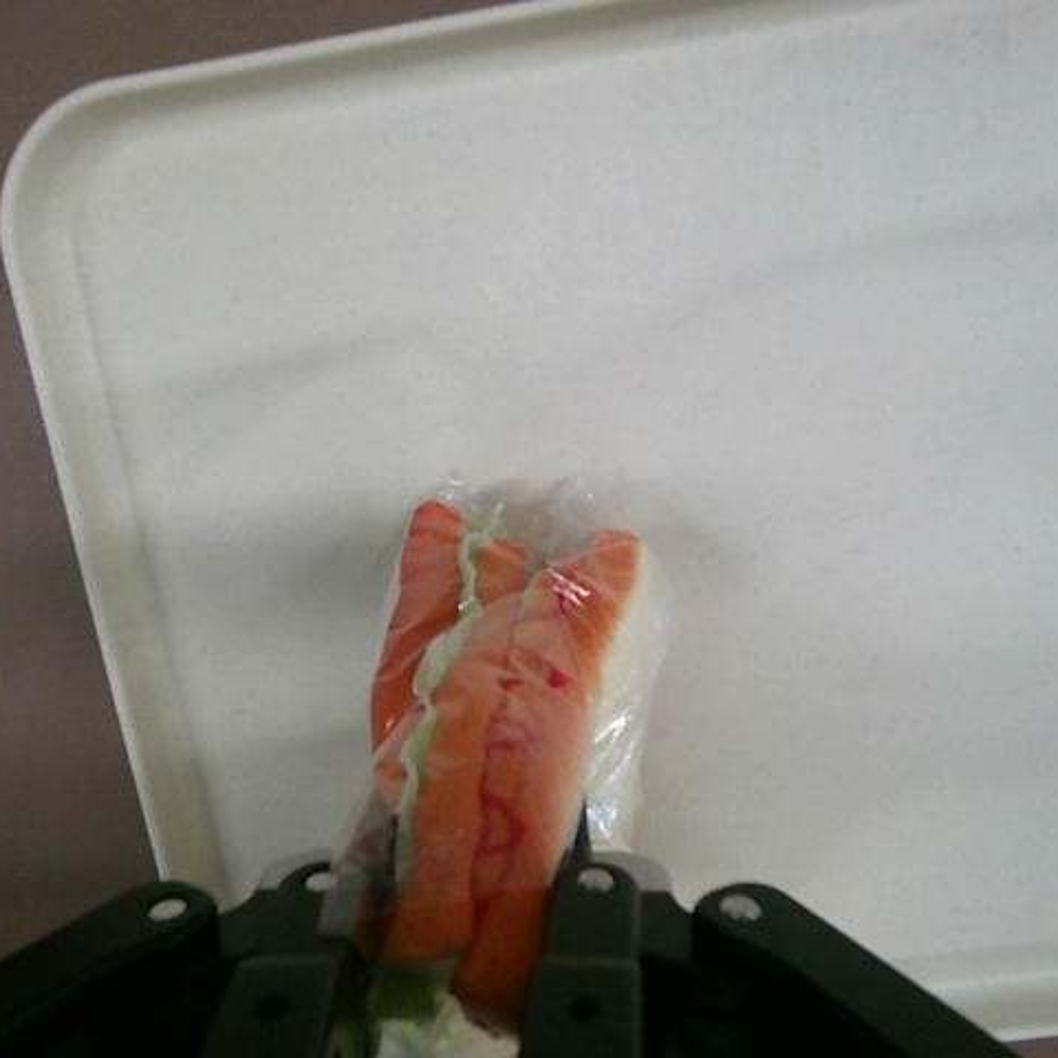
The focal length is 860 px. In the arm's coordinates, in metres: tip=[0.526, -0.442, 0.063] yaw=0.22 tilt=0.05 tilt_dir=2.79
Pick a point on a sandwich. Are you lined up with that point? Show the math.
Sandwich: at (499, 726)
Where the gripper would land: (484, 814)
Gap right in the image ≈ 0.004 m
Gap up in the image ≈ 0.025 m
Image right, in the arm's axes = (cos(yaw), sin(yaw)) = (cos(0.22), sin(0.22)) = (0.976, 0.218)
Image up, in the arm's axes = (-sin(yaw), cos(yaw)) = (-0.218, 0.976)
Move = gap right × image right + gap up × image up = 0.004 × (0.976, 0.218) + 0.025 × (-0.218, 0.976) = (-0.002, 0.025) m
New position = tip + move = (0.526, -0.442) + (-0.002, 0.025) = (0.524, -0.417) m
Distance to move = √((-0.002)² + 0.025²) = 0.025 m
Lined up (within 0.02 m)? 0.025 ≥ 0.02, so no
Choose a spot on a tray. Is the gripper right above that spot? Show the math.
Tray: at (895, 397)
Where the gripper would land: (484, 814)
Gap right in the image ≈ 0.095 m
Gap up in the image ≈ 0.078 m
Image right, in the arm's axes = (cos(yaw), sin(yaw)) = (cos(0.22), sin(0.22)) = (0.976, 0.218)
Image up, in the arm's axes = (-sin(yaw), cos(yaw)) = (-0.218, 0.976)
Move = gap right × image right + gap up × image up = 0.095 × (0.976, 0.218) + 0.078 × (-0.218, 0.976) = (0.076, 0.097) m
New position = tip + move = (0.526, -0.442) + (0.076, 0.097) = (0.602, -0.345) m
Distance to move = √(0.076² + 0.097²) = 0.123 m
Lined up (within 0.02 m)? 0.123 ≥ 0.02, so no
